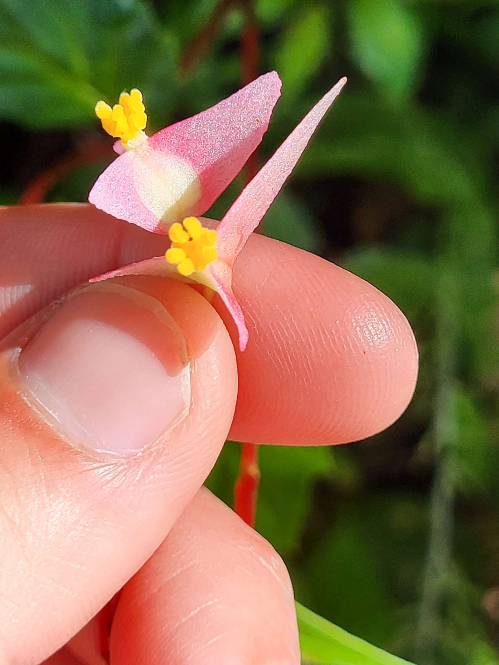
the pink begonia flower located at column 198, row 181 actual length: 0.9 inches
